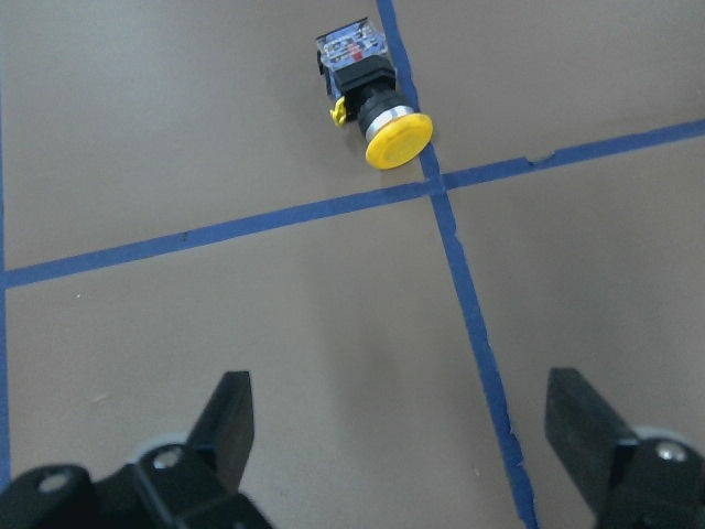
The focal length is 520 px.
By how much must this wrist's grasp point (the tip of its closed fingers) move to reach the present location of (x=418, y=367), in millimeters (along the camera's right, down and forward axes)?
(17, 14, 101)

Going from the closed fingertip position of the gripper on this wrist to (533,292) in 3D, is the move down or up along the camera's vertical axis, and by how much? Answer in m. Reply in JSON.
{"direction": "up", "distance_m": 0.023}

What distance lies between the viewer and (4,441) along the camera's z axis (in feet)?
0.823

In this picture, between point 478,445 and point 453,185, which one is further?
point 453,185

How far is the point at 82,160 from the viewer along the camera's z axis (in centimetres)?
29.4

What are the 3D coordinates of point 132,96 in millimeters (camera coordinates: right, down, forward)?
(-136, -98, 305)

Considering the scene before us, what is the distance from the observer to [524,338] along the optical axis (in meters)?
0.264

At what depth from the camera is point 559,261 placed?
10.85 inches

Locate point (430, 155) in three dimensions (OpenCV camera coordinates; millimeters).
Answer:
(39, -61, 294)

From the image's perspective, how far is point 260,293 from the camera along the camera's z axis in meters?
0.271

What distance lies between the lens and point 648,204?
11.20 inches

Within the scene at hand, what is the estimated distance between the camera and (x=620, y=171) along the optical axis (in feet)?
0.952

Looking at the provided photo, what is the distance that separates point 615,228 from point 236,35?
0.250 meters

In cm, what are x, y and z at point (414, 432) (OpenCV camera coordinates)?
(2.6, 8.3, 25.1)

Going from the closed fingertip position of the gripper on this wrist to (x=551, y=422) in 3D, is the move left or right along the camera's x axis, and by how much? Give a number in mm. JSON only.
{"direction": "right", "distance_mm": 41}

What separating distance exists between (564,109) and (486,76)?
5.0 cm

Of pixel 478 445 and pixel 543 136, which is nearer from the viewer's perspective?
pixel 478 445

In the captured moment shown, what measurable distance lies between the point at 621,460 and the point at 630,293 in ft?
0.613

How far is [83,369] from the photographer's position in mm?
260

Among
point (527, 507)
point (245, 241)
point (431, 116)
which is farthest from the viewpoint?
point (431, 116)

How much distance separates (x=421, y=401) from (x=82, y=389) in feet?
0.557

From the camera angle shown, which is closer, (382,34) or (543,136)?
(543,136)

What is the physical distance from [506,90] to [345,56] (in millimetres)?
99

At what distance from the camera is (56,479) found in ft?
0.306

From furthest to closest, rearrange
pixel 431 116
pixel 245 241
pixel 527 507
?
1. pixel 431 116
2. pixel 245 241
3. pixel 527 507

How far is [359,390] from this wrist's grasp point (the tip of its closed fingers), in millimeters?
102
